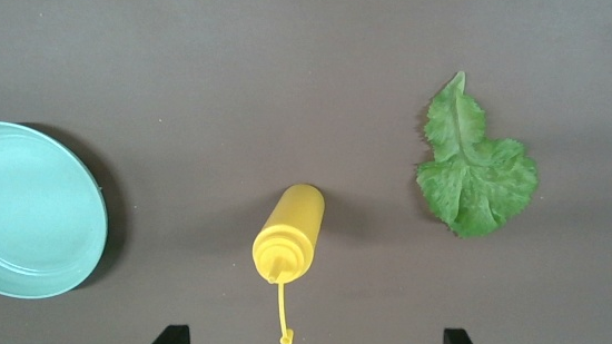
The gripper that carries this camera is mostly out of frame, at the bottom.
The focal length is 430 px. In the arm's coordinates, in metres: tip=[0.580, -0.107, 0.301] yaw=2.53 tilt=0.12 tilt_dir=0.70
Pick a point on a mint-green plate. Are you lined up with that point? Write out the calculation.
Mint-green plate: pixel (48, 209)
Spot straight below the gripper: (344, 171)
Offset right in the image: about -0.329 m
Offset up in the image: about -0.041 m
Image right, in the arm's axes = (cos(yaw), sin(yaw)) = (cos(2.53), sin(2.53)) = (-0.819, 0.574)
Image up, in the arm's axes = (-sin(yaw), cos(yaw)) = (-0.574, -0.819)
Move = offset right * image right + offset up * image up = -0.329 * (-0.819, 0.574) + (-0.041) * (-0.574, -0.819) = (0.293, -0.155) m
Target = tip + move = (0.580, -0.107) + (0.293, -0.155) = (0.873, -0.262) m
Distance to move = sqrt(0.293^2 + (-0.155)^2) = 0.331 m
Lined up (within 0.02 m)? 0.331 >= 0.02, so no
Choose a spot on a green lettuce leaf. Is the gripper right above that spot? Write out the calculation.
Green lettuce leaf: pixel (477, 182)
Spot straight below the gripper: (344, 171)
Offset right in the image: about 0.140 m
Offset up in the image: about -0.008 m
Image right, in the arm's axes = (cos(yaw), sin(yaw)) = (cos(2.53), sin(2.53)) = (-0.819, 0.574)
Image up, in the arm's axes = (-sin(yaw), cos(yaw)) = (-0.574, -0.819)
Move = offset right * image right + offset up * image up = 0.140 * (-0.819, 0.574) + (-0.008) * (-0.574, -0.819) = (-0.110, 0.087) m
Target = tip + move = (0.580, -0.107) + (-0.110, 0.087) = (0.470, -0.020) m
Distance to move = sqrt((-0.110)^2 + 0.087^2) = 0.140 m
Lined up (within 0.02 m)? 0.140 >= 0.02, so no
